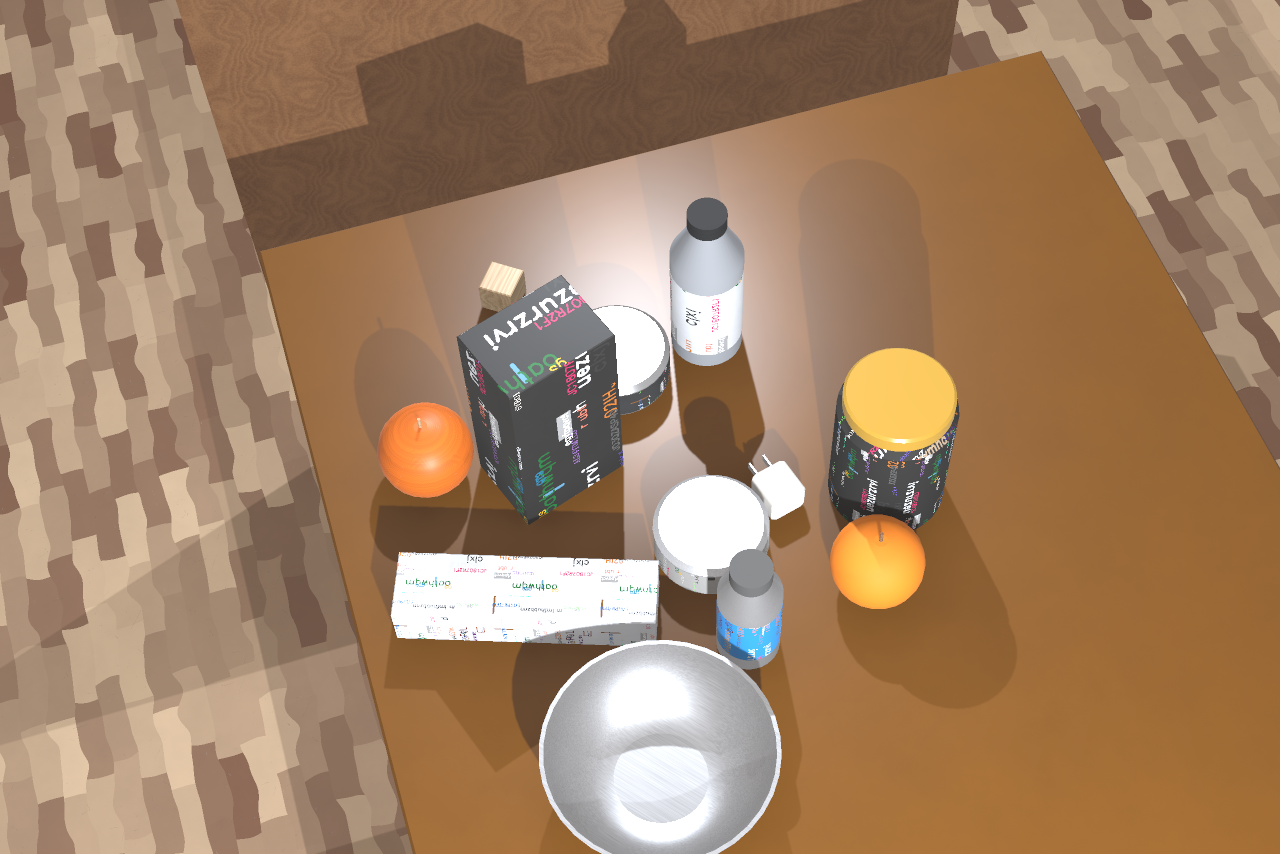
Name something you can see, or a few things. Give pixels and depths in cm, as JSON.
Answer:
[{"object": "bowl", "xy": [660, 751], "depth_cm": 133.9}, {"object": "box", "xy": [544, 398], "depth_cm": 132.3}]

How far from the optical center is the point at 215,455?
2235 millimetres

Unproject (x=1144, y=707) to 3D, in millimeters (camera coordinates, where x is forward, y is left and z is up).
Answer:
(1351, -353, -196)

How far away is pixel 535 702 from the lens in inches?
53.77

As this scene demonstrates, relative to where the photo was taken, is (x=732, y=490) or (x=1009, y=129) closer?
(x=732, y=490)

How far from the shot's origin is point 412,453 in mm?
1407

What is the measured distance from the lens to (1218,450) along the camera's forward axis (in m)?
1.461

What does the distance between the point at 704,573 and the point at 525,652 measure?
0.141 meters

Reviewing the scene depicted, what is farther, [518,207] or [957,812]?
[518,207]

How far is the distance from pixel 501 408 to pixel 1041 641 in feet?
1.378

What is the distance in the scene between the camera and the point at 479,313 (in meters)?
1.547

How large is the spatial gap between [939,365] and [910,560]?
13.8cm

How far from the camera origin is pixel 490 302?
5.049 feet

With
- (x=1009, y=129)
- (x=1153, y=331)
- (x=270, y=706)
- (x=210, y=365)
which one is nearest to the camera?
(x=1153, y=331)

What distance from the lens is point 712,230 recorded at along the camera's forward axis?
139.0 cm

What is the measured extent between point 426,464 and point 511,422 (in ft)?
0.371

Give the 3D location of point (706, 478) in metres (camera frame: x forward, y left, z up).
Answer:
(1.419, -0.049, -0.038)

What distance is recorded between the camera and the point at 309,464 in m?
2.225
